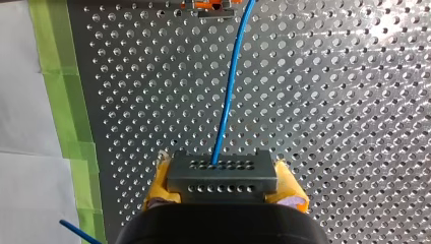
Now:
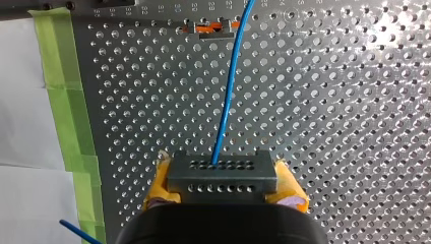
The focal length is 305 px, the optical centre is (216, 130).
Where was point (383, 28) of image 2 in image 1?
[387, 11]
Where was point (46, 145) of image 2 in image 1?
[42, 132]
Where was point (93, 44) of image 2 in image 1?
[89, 27]
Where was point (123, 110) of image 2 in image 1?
[120, 97]
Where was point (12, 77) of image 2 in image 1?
[7, 62]
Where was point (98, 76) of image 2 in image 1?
[94, 61]
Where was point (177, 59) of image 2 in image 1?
[175, 43]
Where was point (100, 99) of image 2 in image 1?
[96, 84]
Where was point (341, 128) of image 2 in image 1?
[342, 114]
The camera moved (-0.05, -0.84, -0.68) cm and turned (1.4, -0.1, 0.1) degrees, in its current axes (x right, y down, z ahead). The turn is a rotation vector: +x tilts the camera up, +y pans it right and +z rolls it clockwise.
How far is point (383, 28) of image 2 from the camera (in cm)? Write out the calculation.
Same point in image 1: (387, 11)
Lens distortion: small
Corrected for the turn = (387, 11) rotated by (-1.4, 0.1, -0.1) degrees = (386, 19)
Shift in y = 19 - 28 = -9 px, too small to triangulate
Depth by eye ~ 34.0 cm
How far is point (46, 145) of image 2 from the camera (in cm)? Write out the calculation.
Same point in image 1: (42, 132)
Lens distortion: small
Corrected for the turn = (42, 132) rotated by (-1.4, 0.1, -0.1) degrees = (43, 140)
Shift in y = 140 - 145 = -5 px, too small to triangulate
Depth by eye ~ 43.4 cm
